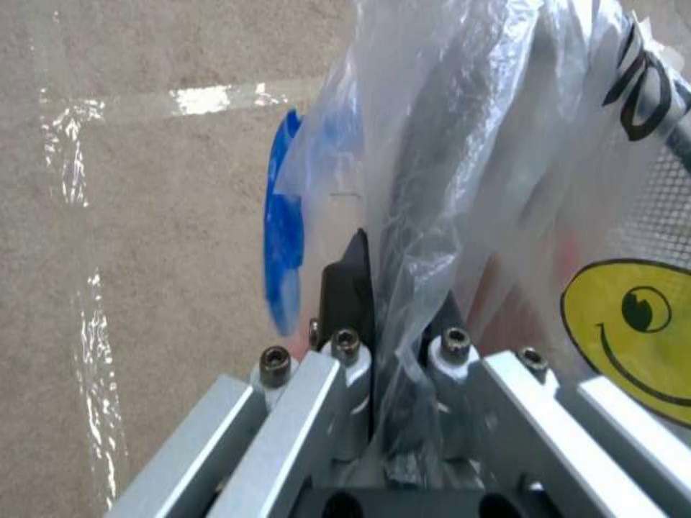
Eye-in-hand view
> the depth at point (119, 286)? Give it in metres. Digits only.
0.461
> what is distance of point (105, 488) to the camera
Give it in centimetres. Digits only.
38.7
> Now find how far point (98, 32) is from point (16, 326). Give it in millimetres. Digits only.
376
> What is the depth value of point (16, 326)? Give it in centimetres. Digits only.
40.9
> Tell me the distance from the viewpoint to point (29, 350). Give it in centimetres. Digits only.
40.6
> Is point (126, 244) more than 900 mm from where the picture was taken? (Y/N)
N.
